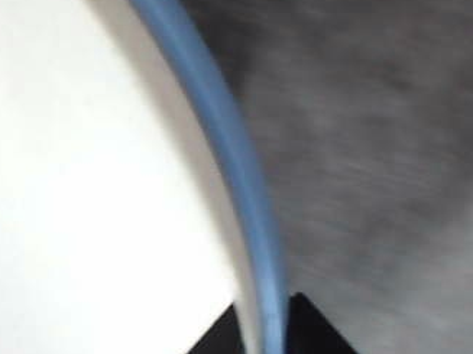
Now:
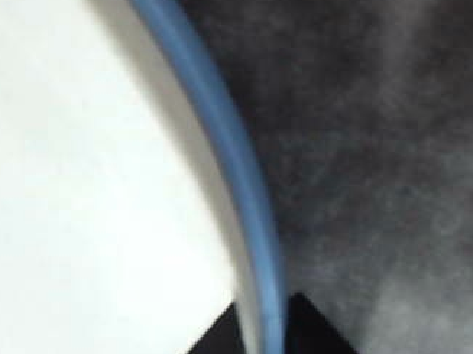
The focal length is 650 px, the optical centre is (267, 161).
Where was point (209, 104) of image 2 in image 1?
moved
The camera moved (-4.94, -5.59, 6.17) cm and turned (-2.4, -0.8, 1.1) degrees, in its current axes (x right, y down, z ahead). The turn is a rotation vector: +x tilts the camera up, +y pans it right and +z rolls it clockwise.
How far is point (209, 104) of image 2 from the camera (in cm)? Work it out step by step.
Same point in image 1: it moved, so can't triangulate
Estimated depth ≈ 10.9 cm
